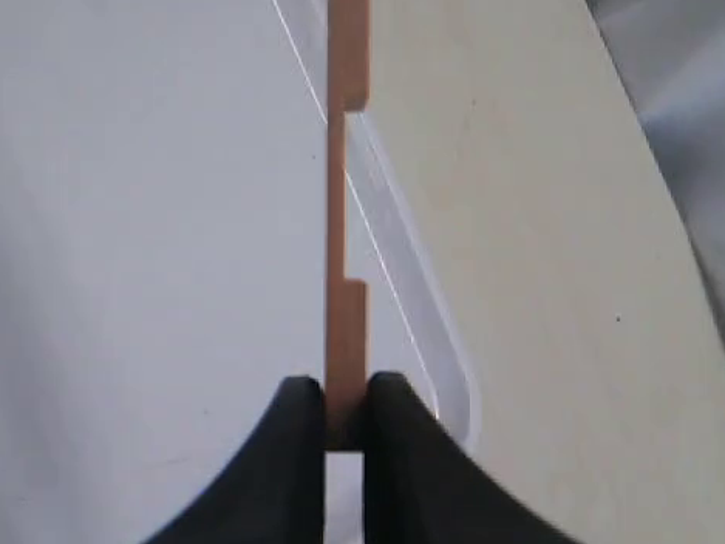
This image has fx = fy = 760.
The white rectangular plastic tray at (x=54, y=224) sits 22 cm from the camera.
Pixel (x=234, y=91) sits 28 cm from the camera.
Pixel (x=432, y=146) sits 36 cm from the camera.
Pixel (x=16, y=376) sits 21 cm from the camera.
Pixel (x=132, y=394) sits 23 cm from the camera.
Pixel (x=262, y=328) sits 27 cm from the camera.
